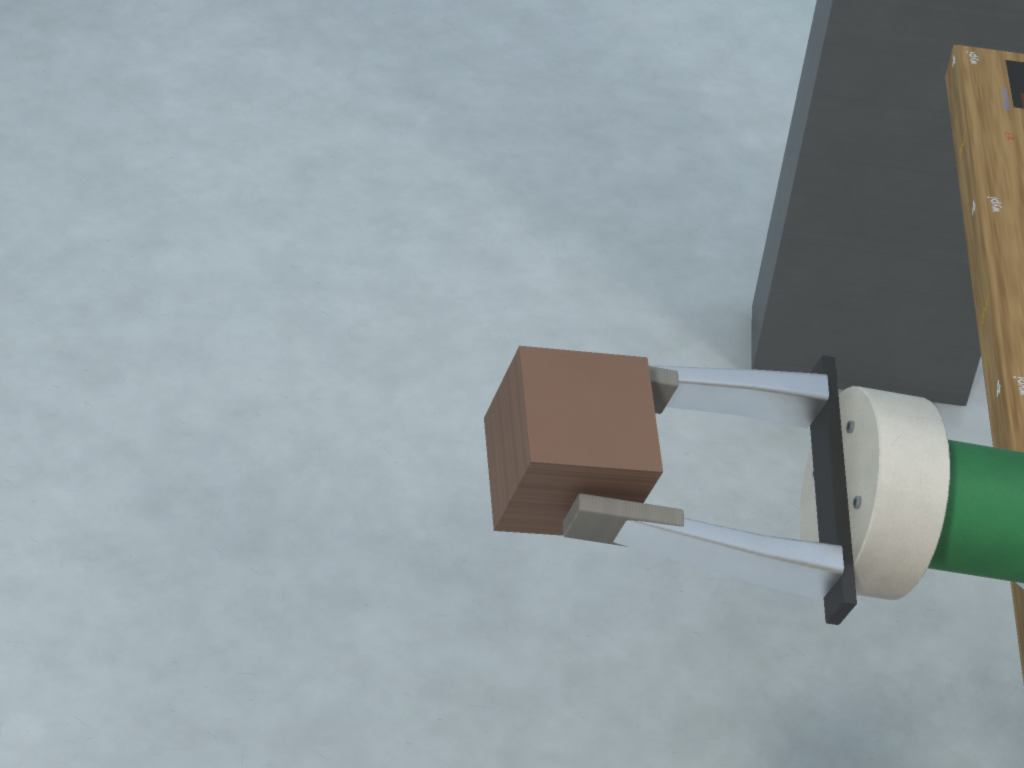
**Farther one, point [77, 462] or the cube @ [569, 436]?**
point [77, 462]

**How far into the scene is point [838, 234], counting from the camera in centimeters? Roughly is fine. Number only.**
241

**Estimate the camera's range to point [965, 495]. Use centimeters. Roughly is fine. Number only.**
85

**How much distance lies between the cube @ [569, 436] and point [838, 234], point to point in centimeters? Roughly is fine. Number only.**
164

